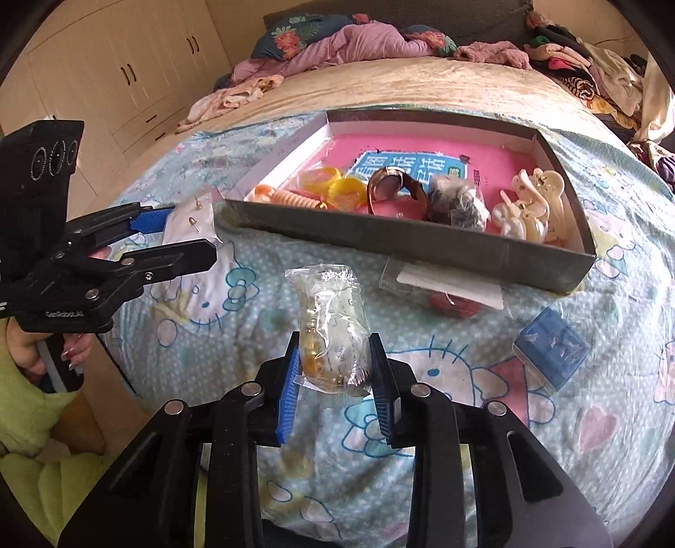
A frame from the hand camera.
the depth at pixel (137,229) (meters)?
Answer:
Approximately 0.157 meters
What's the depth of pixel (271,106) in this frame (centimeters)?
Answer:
Approximately 59.2 centimeters
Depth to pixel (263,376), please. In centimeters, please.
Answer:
Approximately 8.7 centimeters
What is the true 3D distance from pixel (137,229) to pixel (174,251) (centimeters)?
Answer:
Approximately 8.5 centimeters
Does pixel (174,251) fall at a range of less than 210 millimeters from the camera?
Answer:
Yes
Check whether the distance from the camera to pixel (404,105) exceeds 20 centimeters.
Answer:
Yes
